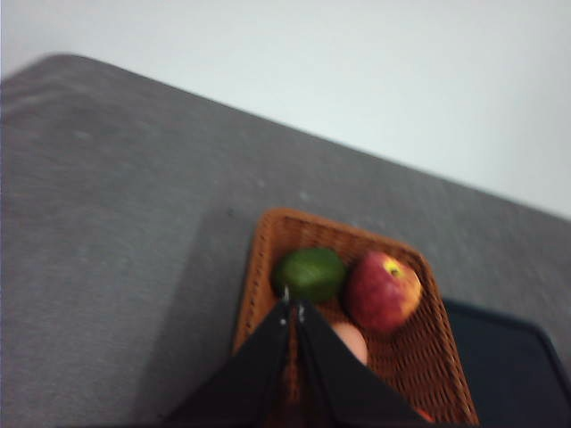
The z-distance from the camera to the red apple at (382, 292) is 0.38 metres.
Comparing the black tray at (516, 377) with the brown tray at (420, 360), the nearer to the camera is the brown tray.
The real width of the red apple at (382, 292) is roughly 0.07 metres.
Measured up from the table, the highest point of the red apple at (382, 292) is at 0.08 metres.
